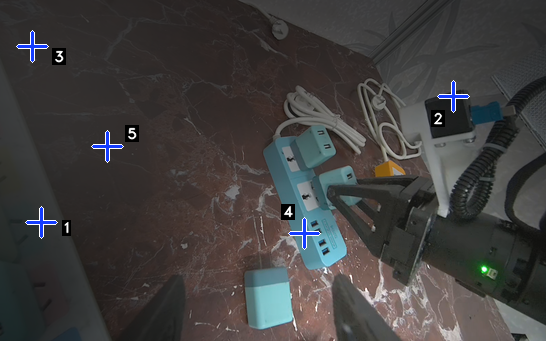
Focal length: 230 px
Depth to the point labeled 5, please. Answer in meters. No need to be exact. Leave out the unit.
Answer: 0.22
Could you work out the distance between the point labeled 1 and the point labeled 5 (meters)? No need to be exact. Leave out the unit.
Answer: 0.09
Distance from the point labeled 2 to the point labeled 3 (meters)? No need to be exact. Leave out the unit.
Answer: 0.38
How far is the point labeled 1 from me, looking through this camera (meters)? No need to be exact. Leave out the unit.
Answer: 0.15
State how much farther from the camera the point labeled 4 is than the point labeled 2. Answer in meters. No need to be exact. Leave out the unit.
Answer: 0.11
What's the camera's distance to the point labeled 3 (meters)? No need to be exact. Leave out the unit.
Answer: 0.21
